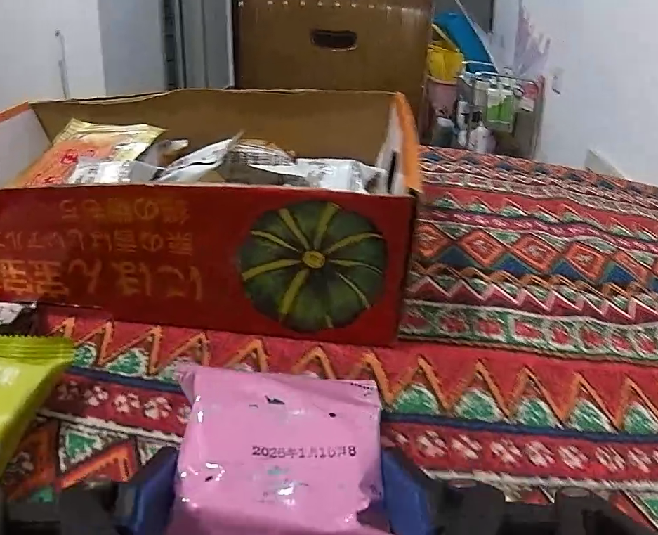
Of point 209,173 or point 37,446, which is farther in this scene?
point 209,173

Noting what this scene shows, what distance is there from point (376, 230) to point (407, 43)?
36.32 inches

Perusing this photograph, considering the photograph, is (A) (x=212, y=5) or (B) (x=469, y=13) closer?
(B) (x=469, y=13)

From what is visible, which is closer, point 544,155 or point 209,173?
point 209,173

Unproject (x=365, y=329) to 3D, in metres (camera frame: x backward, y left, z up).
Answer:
(-0.218, -0.015, -0.026)

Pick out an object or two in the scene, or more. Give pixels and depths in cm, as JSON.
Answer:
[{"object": "brown cardboard box", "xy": [336, 40], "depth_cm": 102.4}, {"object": "pink snack packet", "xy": [280, 462], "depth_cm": 12.3}, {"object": "red cardboard box", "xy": [140, 258], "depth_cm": 21.0}]

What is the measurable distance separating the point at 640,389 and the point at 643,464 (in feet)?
0.156

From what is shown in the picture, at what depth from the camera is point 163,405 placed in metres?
0.185

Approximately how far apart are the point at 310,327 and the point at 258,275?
32 millimetres

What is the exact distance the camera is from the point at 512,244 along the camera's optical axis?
1.059ft

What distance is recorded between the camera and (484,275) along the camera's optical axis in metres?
0.282

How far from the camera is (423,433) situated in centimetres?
18.0

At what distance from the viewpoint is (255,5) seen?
0.998 m

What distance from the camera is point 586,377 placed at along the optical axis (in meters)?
0.210

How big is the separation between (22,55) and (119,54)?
0.560 metres

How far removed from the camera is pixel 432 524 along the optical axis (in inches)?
3.27

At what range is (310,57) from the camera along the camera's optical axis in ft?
3.332

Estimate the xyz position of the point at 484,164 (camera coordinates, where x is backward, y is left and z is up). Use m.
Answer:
(-0.474, -0.147, 0.100)
